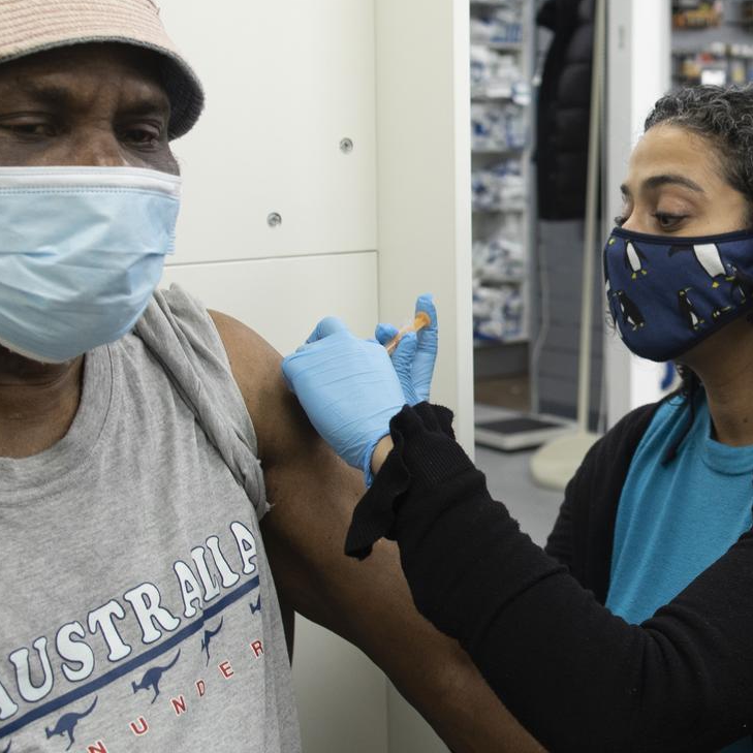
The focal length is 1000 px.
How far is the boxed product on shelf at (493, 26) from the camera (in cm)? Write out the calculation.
Edges: (470, 26), (523, 26)
Actual size ≈ 33.9 cm
Size in the image = 523 - 470 = 53 px
Depth = focal length × actual size / size in the image = 1000 × 33.9 / 53 = 639.6 cm
